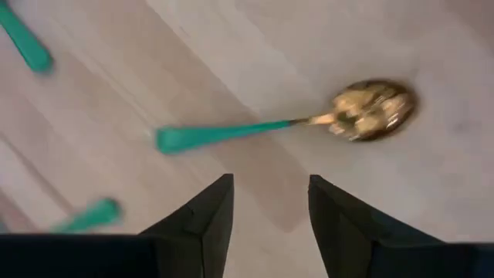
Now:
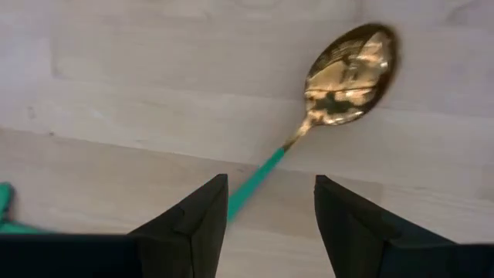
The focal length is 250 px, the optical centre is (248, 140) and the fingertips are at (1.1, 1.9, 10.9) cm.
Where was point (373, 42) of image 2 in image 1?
[400, 99]
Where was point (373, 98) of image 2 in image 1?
[372, 136]
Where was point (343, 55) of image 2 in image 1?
[375, 92]
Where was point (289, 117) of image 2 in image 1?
[309, 105]
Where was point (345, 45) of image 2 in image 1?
[381, 87]
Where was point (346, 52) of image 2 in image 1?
[378, 92]
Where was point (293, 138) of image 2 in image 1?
[300, 121]
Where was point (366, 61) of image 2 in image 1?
[385, 109]
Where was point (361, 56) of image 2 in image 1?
[385, 104]
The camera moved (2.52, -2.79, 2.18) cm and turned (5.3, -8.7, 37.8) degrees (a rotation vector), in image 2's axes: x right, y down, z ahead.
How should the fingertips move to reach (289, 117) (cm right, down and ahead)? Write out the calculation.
Match in image 1: (309, 105)
Lens distortion: small
Corrected for the turn = (309, 105) rotated by (-5.3, 8.7, -37.8) degrees = (319, 83)
Disparity in y = 83 - 117 = -34 px
Pixels from centre = 83 - 140 = -57 px
Depth = (focal length * move down - pixels from centre * move ahead) / disparity = (250 * (-2.79) - (-57) * 2.18) / (-34) = (-697.5 - (-124.26)) / (-34) = -573.24 / (-34) = 16.9 cm
Right of the camera = (x - centre x) * depth / focal length = (289 - 248) * 16.9 / 250 = 2.8 cm
Down from the camera = (y - centre y) * depth / focal length = (117 - 140) * 16.9 / 250 = -1.6 cm
Offset = (right, down, depth) - fingertips = (2.8, -1.6, 16.9) - (1.1, 1.9, 10.9) = (1.7, -3.5, 6.0) cm
Between the fingers? no
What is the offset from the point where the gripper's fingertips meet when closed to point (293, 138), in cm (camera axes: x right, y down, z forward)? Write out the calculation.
Match in image 1: (300, 121)
Lens distortion: small
Corrected for the turn = (300, 121) rotated by (-5.3, 8.7, -37.8) degrees = (322, 101)
Disparity in y = 101 - 138 = -37 px
Pixels from centre = 101 - 140 = -39 px
Depth = (focal length * move down - pixels from centre * move ahead) / disparity = (250 * (-2.79) - (-39) * 2.18) / (-37) = (-697.5 - (-85.02)) / (-37) = -612.48 / (-37) = 16.6 cm
Right of the camera = (x - centre x) * depth / focal length = (293 - 248) * 16.6 / 250 = 3.0 cm
Down from the camera = (y - centre y) * depth / focal length = (138 - 140) * 16.6 / 250 = -0.1 cm
Offset = (right, down, depth) - fingertips = (3.0, -0.1, 16.6) - (1.1, 1.9, 10.9) = (1.9, -2.0, 5.7) cm
Between the fingers? no
